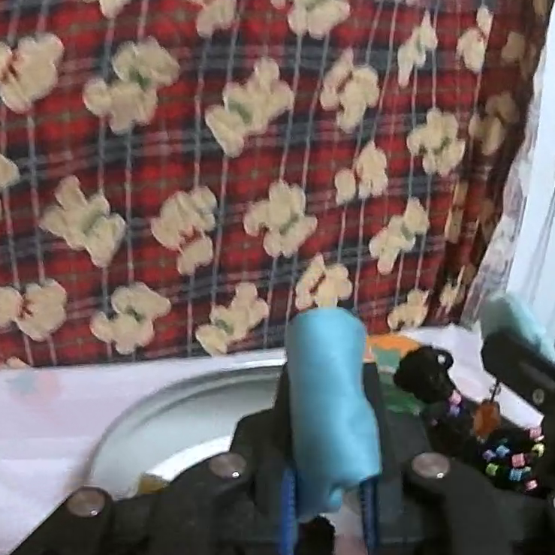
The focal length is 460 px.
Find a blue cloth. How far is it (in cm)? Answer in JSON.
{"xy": [336, 435], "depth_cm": 7.6}
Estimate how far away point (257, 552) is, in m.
0.07
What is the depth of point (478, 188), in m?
0.53
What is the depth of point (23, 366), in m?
0.36
